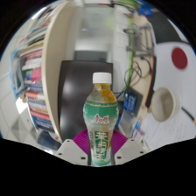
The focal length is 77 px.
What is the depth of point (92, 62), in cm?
41.2
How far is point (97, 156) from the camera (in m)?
0.117
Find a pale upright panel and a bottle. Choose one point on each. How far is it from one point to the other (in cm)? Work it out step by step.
Pale upright panel: at (59, 52), depth ~ 34.3 cm
Bottle: at (101, 122), depth ~ 9.7 cm
Gap across the image ~ 36.8 cm
Depth gap = 34.3 - 9.7 = 24.6 cm
Distance = sqrt(gap across the image**2 + depth gap**2) = sqrt(36.8**2 + 24.6**2) = 44.3 cm
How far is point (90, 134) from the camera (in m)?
0.110
